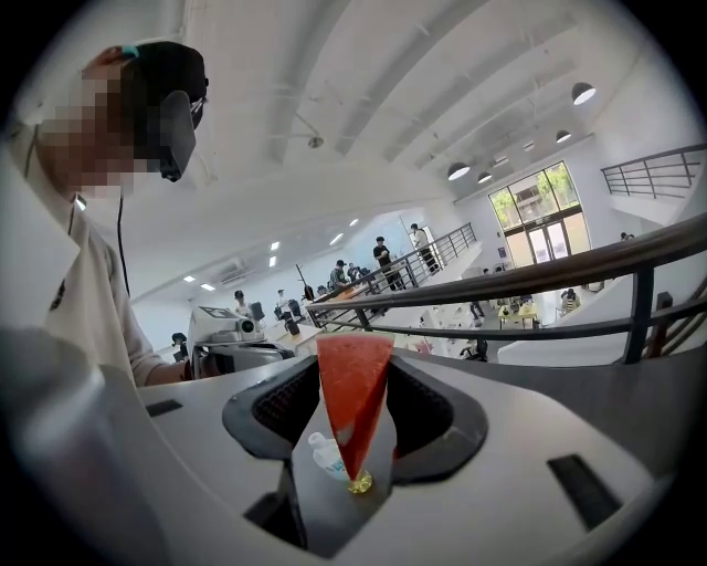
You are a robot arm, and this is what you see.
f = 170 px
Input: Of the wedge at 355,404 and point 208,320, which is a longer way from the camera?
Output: Point 208,320
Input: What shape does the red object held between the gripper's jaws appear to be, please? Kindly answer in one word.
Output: Triangular
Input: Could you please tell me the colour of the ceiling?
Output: White
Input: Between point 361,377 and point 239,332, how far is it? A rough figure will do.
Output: About 19 cm
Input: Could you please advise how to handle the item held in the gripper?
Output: Grip it gently and keep it steady
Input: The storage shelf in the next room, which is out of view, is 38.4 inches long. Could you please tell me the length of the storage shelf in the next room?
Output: The storage shelf in the next room is 38.4 inches long.
